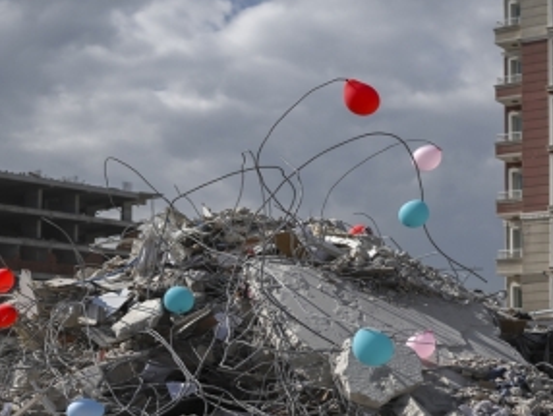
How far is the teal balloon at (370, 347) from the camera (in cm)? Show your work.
Endpoints: (350, 347), (394, 347)
Actual size: about 24.3 cm
Size in pixels = 394 - 350 = 44 px
Focal length: about 930 px
Depth = focal length * actual size / size in pixels = 930 * 24.3 / 44 = 513.6 cm
